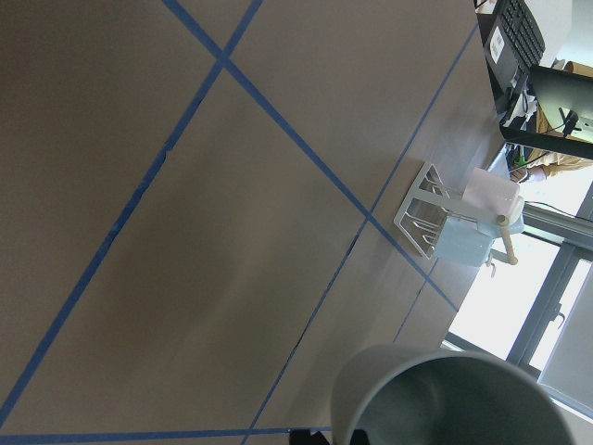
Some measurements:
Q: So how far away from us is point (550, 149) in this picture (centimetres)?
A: approximately 115.5 cm
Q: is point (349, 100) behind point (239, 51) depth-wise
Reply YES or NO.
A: YES
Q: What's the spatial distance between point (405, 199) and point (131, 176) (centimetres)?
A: approximately 53.9 cm
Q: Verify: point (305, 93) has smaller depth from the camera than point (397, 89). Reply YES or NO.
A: YES
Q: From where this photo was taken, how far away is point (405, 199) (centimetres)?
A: approximately 79.5 cm
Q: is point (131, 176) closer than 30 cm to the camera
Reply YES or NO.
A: NO
